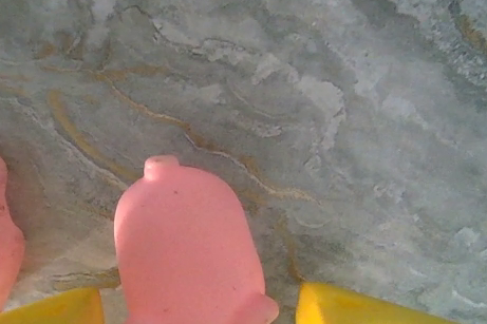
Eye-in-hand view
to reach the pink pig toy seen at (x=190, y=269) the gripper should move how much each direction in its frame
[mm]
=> 2 to the left; 18 up; 8 back
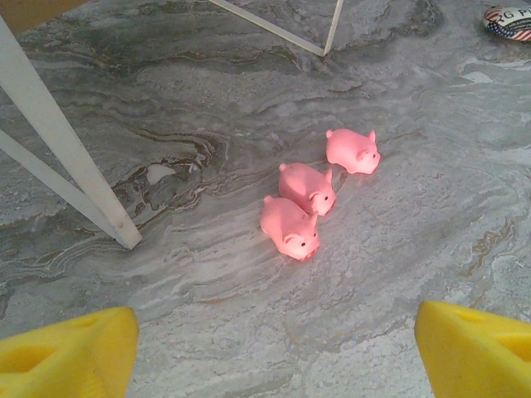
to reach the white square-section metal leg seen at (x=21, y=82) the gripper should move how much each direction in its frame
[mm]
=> 86 to the left; 60 up; 45 forward
